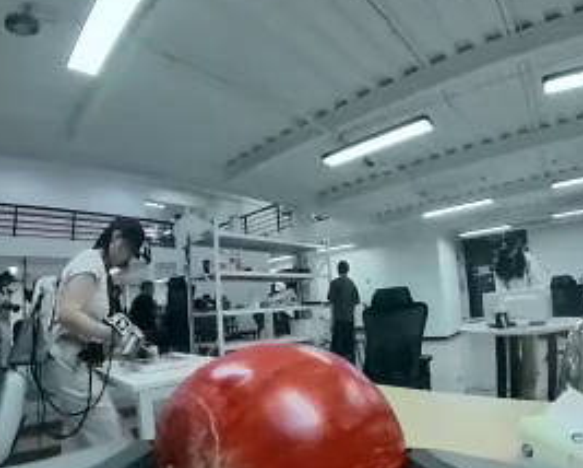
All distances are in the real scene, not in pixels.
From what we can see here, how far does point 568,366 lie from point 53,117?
12.176 feet

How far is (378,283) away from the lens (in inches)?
211.53

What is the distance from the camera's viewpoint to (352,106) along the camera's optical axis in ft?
9.894

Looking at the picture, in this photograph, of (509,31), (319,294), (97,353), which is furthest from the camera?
(319,294)

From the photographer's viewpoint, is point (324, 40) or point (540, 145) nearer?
point (324, 40)

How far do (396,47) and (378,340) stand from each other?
2.217 m

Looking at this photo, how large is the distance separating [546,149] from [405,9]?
10.619 feet

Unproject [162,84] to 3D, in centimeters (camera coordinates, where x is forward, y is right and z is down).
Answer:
(257.0, -104.5, -126.5)

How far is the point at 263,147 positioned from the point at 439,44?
2122mm

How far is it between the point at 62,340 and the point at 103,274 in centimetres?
34.1

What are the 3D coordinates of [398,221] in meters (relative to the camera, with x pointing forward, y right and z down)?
(5.252, 1.729, -0.219)

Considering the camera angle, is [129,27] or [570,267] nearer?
[129,27]

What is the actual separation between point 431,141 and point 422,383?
2.960 m

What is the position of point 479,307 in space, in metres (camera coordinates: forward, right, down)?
(4.904, 3.090, 1.117)

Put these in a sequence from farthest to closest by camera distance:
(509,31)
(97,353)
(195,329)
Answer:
(195,329)
(509,31)
(97,353)

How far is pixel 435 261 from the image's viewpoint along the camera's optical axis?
489.2cm

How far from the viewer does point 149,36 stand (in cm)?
204.3

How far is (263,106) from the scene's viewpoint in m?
3.055

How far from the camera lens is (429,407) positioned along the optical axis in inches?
26.37

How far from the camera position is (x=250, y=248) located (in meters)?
4.120

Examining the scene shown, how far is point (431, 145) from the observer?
13.043 feet

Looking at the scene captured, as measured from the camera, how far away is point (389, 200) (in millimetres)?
5172

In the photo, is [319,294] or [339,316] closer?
[339,316]
